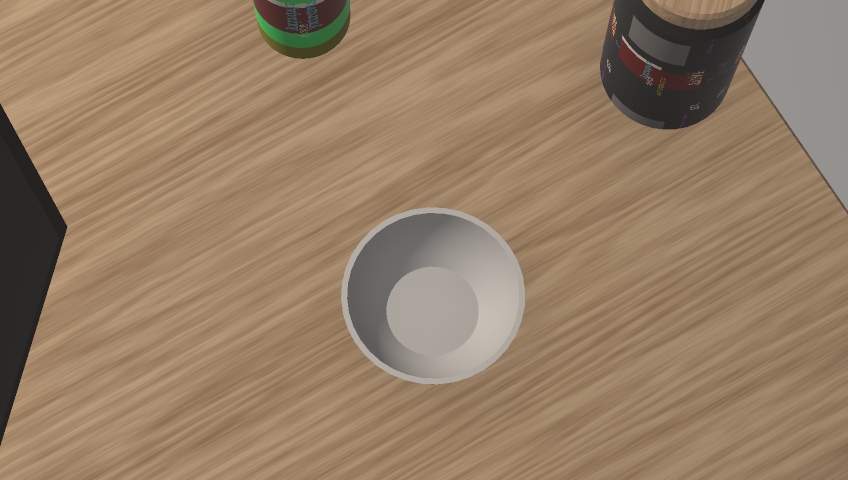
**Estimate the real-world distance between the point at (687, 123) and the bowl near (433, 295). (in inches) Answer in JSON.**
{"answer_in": 6.4}

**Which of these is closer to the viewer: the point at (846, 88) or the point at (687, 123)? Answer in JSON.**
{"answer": "point at (687, 123)"}

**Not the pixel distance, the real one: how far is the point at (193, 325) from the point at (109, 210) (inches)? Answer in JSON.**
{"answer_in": 3.0}

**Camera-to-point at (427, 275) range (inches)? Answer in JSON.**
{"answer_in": 39.6}

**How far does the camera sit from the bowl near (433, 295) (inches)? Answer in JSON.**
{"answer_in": 39.4}

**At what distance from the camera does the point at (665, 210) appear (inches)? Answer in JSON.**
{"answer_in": 40.2}

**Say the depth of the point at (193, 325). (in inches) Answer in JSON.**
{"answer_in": 39.4}

